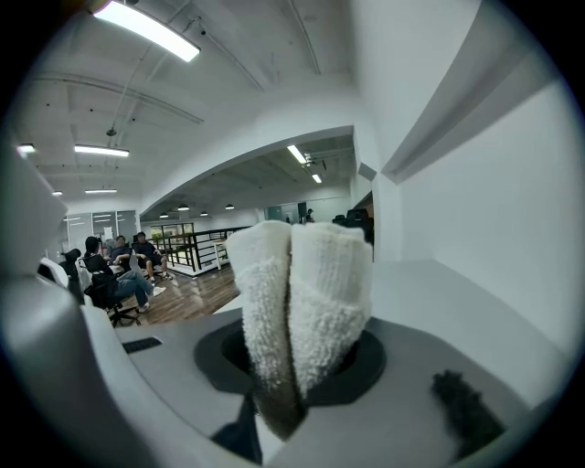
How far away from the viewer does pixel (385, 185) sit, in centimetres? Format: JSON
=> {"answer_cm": 121.8}
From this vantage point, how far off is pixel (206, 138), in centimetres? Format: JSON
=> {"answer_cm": 213.9}
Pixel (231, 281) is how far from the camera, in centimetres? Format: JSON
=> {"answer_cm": 244.6}
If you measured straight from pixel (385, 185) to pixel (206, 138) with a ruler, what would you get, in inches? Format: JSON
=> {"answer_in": 126.8}
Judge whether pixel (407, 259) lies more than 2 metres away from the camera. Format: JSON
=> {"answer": false}
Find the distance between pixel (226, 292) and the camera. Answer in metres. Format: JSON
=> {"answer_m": 2.052}
